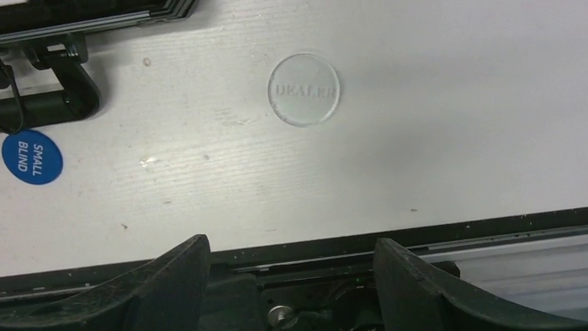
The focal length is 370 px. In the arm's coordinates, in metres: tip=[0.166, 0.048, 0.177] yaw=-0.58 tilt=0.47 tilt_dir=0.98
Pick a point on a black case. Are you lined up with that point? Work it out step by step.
Black case: pixel (44, 27)
Going straight down, the gripper lands at: (291, 137)
Error right in the picture ~ -0.162 m
Error up in the picture ~ 0.085 m
Picture right, in the arm's axes = (cos(yaw), sin(yaw)) = (cos(-0.58), sin(-0.58)) = (0.836, -0.548)
Picture up, in the arm's axes = (-sin(yaw), cos(yaw)) = (0.548, 0.836)
Move = error right * picture right + error up * picture up = -0.162 * (0.836, -0.548) + 0.085 * (0.548, 0.836) = (-0.089, 0.160) m
Goal = tip + move = (0.166, 0.048) + (-0.089, 0.160) = (0.077, 0.208) m
Distance to move = sqrt((-0.089)**2 + 0.160**2) = 0.183 m
Lined up (within 0.02 m)? 0.183 >= 0.02, so no
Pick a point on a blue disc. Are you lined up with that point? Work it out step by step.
Blue disc: pixel (31, 153)
Going straight down, the gripper lands at: (291, 137)
Error right in the picture ~ -0.226 m
Error up in the picture ~ -0.013 m
Picture right, in the arm's axes = (cos(yaw), sin(yaw)) = (cos(-0.58), sin(-0.58)) = (0.836, -0.548)
Picture up, in the arm's axes = (-sin(yaw), cos(yaw)) = (0.548, 0.836)
Move = error right * picture right + error up * picture up = -0.226 * (0.836, -0.548) + (-0.013) * (0.548, 0.836) = (-0.196, 0.113) m
Goal = tip + move = (0.166, 0.048) + (-0.196, 0.113) = (-0.030, 0.161) m
Distance to move = sqrt((-0.196)**2 + 0.113**2) = 0.226 m
Lined up (within 0.02 m)? 0.226 >= 0.02, so no
